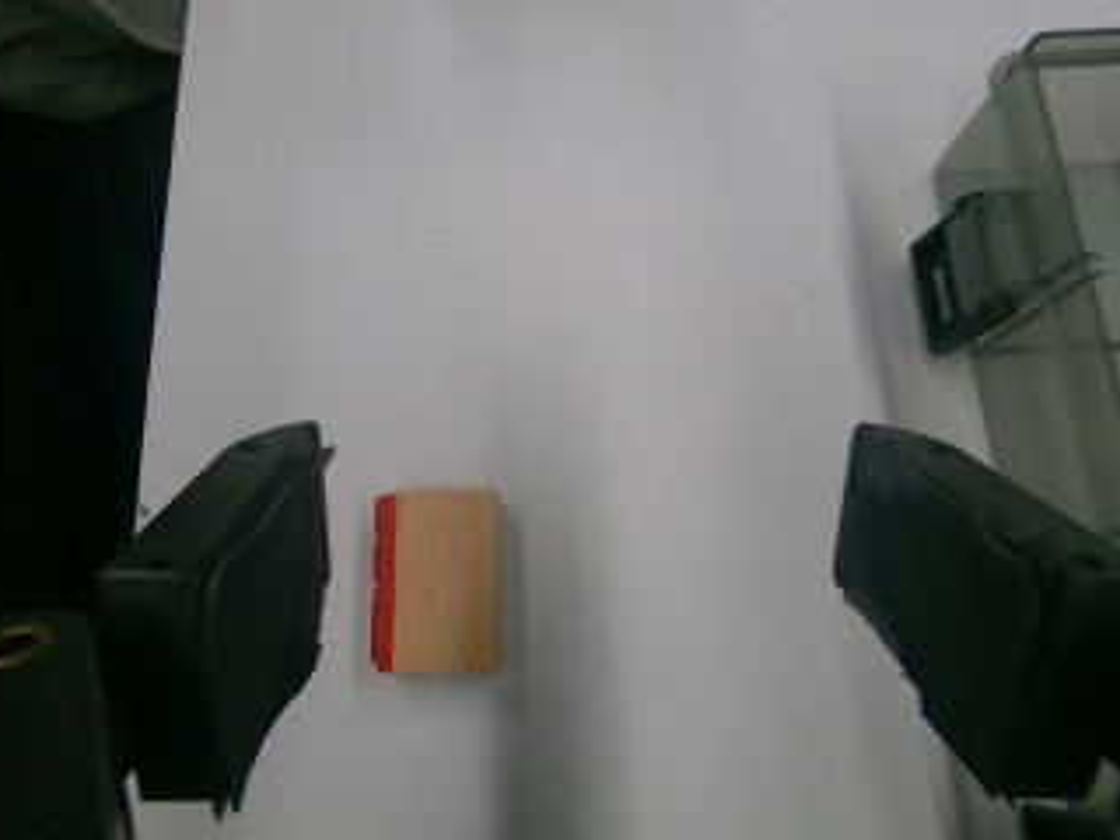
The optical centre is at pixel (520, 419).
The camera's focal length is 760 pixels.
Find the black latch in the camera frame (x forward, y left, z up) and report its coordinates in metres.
(0.153, -0.090, 0.031)
